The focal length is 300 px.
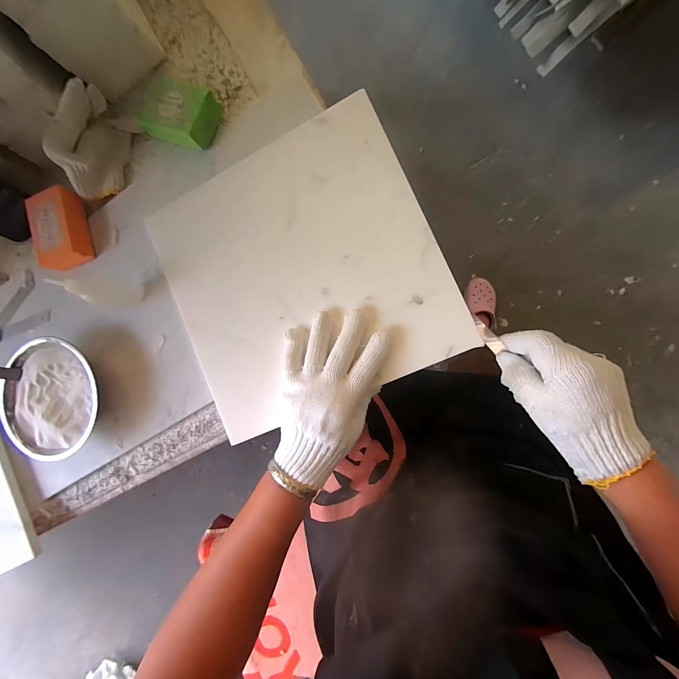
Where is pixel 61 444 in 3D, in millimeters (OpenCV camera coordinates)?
(-349, 132, 372)

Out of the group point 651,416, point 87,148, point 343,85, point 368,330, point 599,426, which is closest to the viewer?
point 599,426

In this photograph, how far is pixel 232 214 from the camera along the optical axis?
13.99 inches

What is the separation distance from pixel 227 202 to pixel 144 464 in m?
0.36

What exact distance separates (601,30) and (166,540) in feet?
9.78

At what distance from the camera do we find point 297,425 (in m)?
0.29

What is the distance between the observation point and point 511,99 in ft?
3.56

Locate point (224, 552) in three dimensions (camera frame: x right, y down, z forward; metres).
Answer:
(-0.108, 0.200, 0.279)

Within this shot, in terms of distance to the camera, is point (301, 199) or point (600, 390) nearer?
point (600, 390)

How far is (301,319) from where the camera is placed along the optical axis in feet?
1.10

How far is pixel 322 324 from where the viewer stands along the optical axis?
31.6cm

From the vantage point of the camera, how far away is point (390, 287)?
0.32 metres

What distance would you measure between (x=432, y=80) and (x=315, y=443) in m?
1.43

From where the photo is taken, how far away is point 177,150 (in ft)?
1.26

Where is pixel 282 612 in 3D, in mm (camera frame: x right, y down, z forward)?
(-102, 486, 527)

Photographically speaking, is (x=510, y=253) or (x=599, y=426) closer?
(x=599, y=426)

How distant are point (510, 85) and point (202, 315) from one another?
1.39m

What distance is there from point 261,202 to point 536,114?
1.28m

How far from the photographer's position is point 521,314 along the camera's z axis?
1077 millimetres

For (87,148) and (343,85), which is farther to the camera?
(343,85)

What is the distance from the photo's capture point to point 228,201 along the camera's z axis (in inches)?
14.14

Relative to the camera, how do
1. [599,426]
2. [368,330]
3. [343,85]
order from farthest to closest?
[343,85]
[368,330]
[599,426]

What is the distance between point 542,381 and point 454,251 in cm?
95.6
